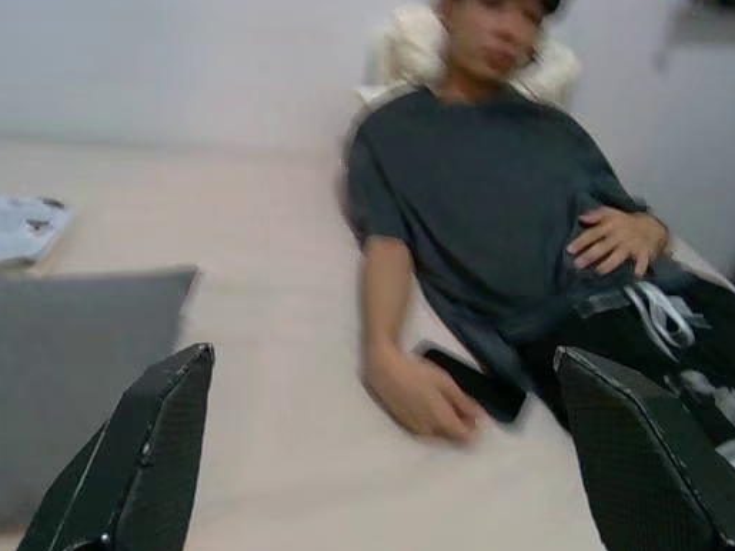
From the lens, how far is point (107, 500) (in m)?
0.07

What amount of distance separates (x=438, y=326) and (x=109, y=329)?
43.6 centimetres

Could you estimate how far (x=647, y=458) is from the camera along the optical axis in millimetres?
83

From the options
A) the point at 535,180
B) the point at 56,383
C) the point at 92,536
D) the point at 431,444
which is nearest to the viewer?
the point at 92,536

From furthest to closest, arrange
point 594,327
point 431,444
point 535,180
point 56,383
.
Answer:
1. point 535,180
2. point 594,327
3. point 431,444
4. point 56,383

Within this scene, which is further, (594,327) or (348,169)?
(348,169)

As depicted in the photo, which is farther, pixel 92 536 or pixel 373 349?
pixel 373 349

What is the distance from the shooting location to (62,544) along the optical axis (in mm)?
64

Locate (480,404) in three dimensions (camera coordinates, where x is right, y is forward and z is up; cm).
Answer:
(13.0, 67.9, -14.9)

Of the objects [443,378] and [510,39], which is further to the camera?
[510,39]

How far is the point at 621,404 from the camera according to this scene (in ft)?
0.30

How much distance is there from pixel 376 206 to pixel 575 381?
79.2 cm

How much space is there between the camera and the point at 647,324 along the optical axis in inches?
27.95

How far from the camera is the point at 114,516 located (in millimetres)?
67

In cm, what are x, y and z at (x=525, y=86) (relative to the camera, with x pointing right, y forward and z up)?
(27.0, 101.9, 32.4)

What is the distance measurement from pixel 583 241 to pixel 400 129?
13.01 inches

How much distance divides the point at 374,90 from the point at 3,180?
2.034ft

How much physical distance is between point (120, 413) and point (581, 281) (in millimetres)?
751

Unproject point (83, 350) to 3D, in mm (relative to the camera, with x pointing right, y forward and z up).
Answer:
(-246, 493, -65)

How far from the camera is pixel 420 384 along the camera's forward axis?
2.079ft

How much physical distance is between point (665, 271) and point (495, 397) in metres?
0.29

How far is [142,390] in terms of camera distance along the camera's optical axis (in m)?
0.09

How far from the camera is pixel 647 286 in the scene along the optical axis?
29.21 inches
